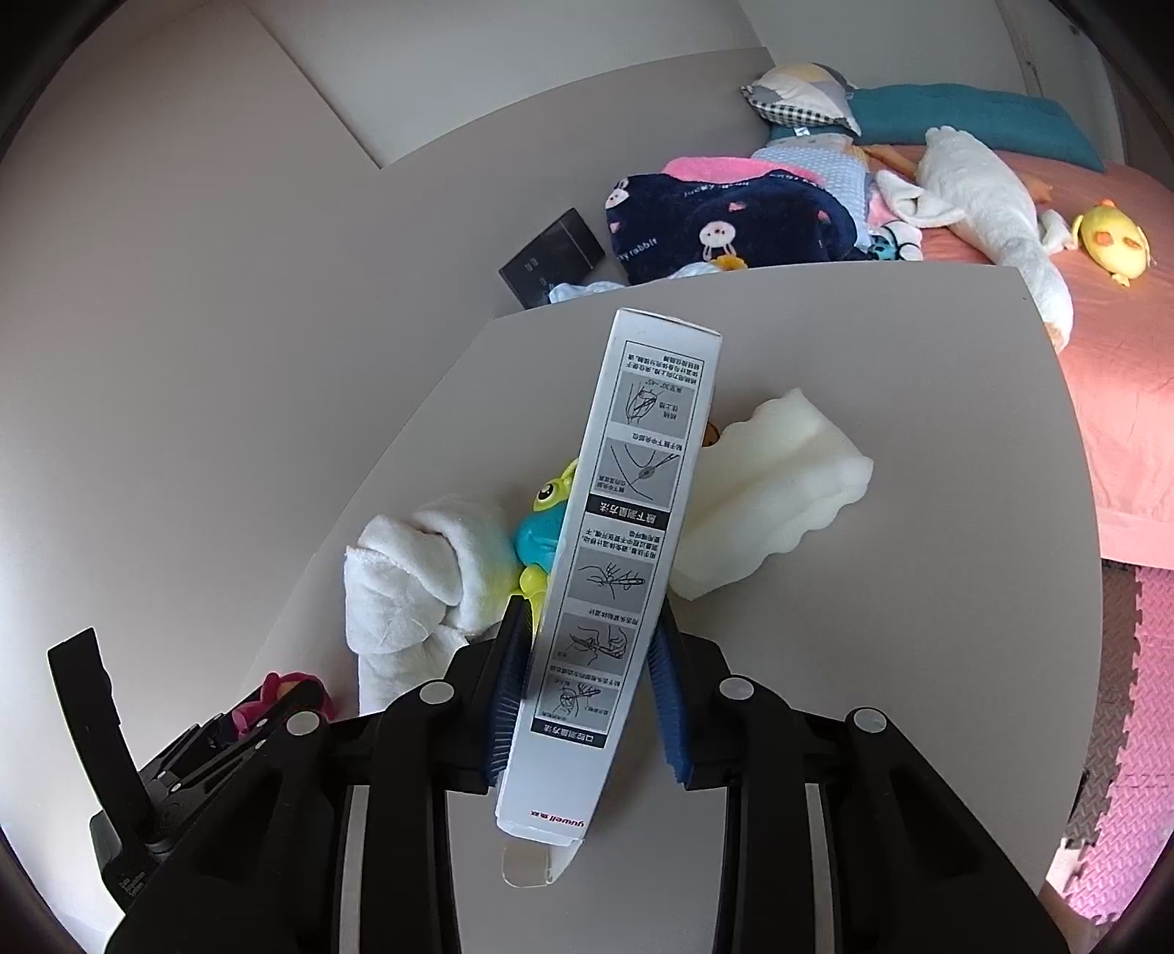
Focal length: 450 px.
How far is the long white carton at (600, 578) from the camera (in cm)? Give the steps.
Real span ≈ 2.7 cm
Opposite edges: (553, 567), (665, 594)
Span in pixels = √((665 - 553)² + (594 - 567)²) = 115 px
Depth = focal length × real span / span in pixels = 450 × 2.7 / 115 = 10.6 cm
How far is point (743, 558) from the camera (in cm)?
14.7
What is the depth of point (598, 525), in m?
0.101
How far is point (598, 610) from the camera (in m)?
0.103
